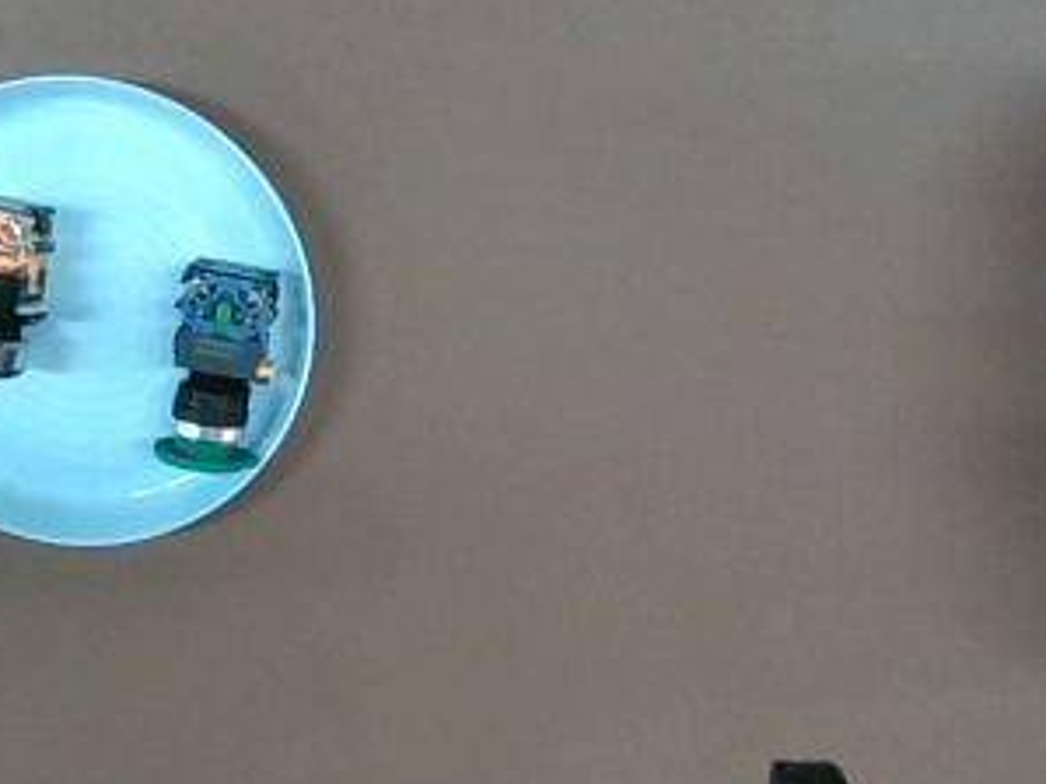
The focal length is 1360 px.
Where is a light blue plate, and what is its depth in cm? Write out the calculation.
Position in the image: (43, 456)
Endpoints: (75, 78), (75, 544)
Size in pixels = 544 - 78 = 466 px
Actual size ≈ 18.3 cm
Distance = focal length × actual size / size in pixels = 1360 × 18.3 / 466 = 53.4 cm
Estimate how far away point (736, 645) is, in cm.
55.8
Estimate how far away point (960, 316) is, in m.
0.533
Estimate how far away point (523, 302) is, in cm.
53.5
